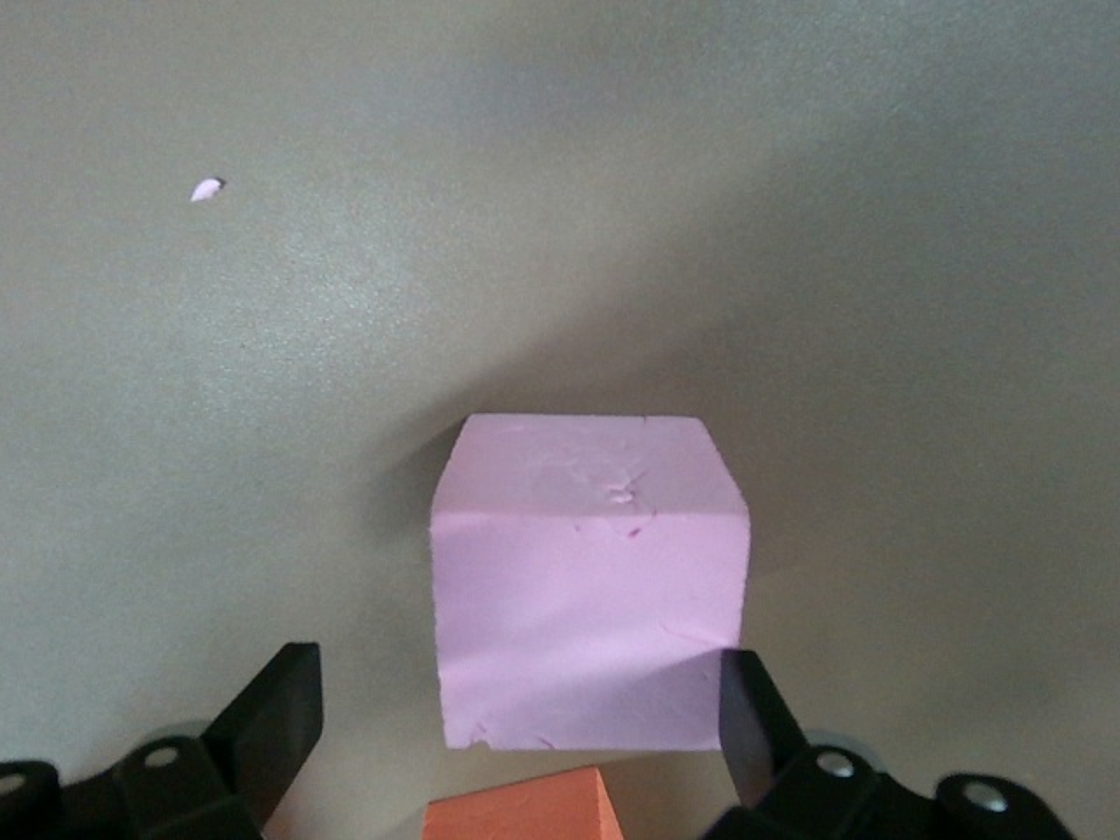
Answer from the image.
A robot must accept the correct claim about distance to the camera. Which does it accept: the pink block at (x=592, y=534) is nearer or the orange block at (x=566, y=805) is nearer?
the pink block is nearer
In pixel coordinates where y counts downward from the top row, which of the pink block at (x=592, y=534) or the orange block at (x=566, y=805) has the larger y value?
the orange block
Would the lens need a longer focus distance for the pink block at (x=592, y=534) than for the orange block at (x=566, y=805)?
no
